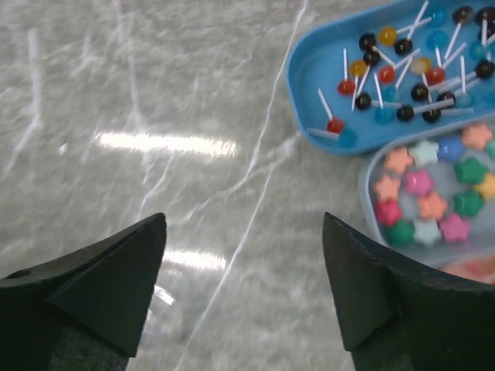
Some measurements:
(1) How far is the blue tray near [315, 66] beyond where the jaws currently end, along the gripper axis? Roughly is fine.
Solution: 7 in.
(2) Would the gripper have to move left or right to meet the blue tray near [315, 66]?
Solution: Right.
